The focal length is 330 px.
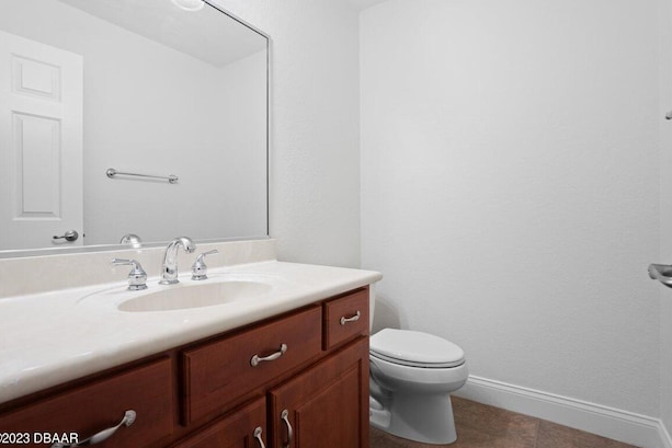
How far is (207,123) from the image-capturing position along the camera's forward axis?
52.4 inches

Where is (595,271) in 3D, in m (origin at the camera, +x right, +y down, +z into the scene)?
(1.22, 0.22, 1.54)

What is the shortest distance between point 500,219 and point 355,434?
129 centimetres

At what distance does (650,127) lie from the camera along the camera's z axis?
1424 millimetres

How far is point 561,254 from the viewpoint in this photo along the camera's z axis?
162cm

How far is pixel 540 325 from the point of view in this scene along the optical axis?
1668 mm

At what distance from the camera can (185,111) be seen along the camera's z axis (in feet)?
4.13

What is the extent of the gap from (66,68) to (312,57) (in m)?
1.19

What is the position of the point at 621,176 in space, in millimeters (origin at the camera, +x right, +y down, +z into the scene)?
(1296, -214, 1487)

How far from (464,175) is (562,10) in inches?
35.3

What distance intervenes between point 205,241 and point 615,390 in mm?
1939

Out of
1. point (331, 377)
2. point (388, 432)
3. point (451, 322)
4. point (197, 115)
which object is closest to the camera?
point (331, 377)

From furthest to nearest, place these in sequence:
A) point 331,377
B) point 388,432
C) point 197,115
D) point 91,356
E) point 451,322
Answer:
point 451,322
point 388,432
point 197,115
point 331,377
point 91,356

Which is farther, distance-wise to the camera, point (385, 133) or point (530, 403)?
point (385, 133)

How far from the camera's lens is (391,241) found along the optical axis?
6.97 feet

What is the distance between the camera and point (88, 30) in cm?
101

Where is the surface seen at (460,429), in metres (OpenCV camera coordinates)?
(0.60, 0.99, 1.58)

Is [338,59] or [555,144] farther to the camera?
[338,59]

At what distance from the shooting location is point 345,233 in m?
2.10

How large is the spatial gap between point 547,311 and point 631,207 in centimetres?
61

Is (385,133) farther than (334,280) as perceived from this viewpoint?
Yes

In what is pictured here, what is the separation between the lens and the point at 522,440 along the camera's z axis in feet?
4.90

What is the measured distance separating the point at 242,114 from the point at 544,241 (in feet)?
5.19
